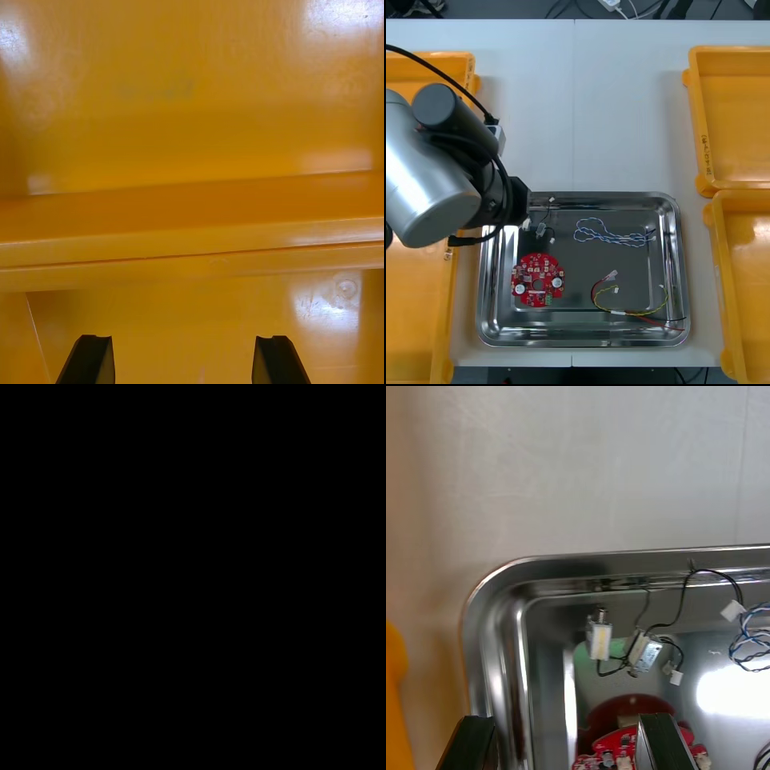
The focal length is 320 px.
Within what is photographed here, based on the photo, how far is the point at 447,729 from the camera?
0.197 meters

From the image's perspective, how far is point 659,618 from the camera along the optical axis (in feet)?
0.633

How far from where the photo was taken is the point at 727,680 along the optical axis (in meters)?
0.211

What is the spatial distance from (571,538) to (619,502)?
3.3 centimetres

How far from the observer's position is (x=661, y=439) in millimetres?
169

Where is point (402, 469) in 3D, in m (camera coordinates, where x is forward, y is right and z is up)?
(0.158, -0.090, 0.056)

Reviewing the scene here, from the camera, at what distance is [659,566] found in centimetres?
15.3

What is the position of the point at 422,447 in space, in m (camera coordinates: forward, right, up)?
(0.156, -0.079, 0.066)

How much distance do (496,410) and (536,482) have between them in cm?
4.0

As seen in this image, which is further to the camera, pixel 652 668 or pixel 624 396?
pixel 652 668

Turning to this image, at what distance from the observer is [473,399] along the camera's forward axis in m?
0.154

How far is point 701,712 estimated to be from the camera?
215 millimetres

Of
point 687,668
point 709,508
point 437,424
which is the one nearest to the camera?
point 437,424

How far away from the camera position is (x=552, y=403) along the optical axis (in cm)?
15.9

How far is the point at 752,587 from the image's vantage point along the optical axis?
19.6cm

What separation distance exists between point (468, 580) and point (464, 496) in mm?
46

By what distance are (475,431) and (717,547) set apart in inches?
5.31

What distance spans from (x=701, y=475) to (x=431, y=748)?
0.235 metres

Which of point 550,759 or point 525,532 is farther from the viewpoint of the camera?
point 550,759

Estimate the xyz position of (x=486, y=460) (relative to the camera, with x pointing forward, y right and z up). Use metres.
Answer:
(0.162, -0.048, 0.061)

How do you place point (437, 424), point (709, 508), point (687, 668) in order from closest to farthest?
point (437, 424) → point (709, 508) → point (687, 668)

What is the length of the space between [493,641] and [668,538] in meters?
0.114

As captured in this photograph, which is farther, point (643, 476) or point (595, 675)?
point (595, 675)
